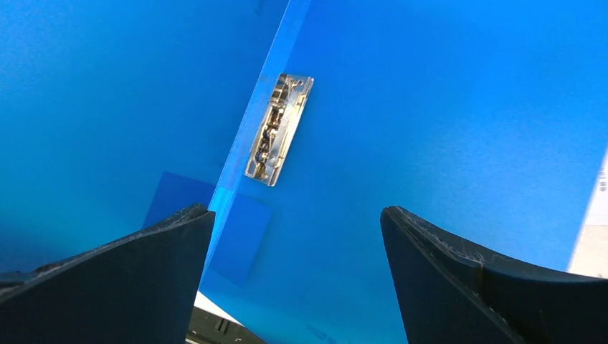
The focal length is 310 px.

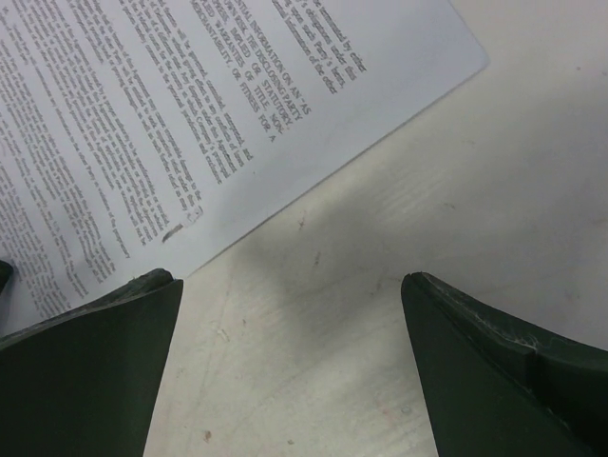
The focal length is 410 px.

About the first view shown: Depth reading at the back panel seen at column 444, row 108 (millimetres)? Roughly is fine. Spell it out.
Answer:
Two hundred seventy-eight millimetres
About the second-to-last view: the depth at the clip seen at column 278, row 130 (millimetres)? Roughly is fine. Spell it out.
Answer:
Two hundred eighty millimetres
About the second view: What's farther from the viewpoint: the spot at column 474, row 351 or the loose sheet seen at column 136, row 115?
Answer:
The loose sheet seen at column 136, row 115
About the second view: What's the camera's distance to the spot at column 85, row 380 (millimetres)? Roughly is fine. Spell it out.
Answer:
Eighty-five millimetres
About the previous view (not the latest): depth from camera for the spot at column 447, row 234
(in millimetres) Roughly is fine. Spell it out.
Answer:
One hundred two millimetres
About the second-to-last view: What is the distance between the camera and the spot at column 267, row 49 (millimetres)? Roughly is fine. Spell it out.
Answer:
Two hundred ninety millimetres
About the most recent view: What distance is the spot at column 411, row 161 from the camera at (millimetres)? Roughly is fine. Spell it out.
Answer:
One hundred fifty millimetres
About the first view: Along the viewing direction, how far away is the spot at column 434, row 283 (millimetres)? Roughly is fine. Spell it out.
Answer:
Ninety-one millimetres
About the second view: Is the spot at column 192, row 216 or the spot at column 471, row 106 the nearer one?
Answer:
The spot at column 471, row 106
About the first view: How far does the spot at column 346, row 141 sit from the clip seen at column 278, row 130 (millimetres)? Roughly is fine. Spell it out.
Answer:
Sixty-two millimetres
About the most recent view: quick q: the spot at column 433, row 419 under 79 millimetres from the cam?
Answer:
No
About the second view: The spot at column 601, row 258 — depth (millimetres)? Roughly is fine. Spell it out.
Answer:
One hundred thirty millimetres
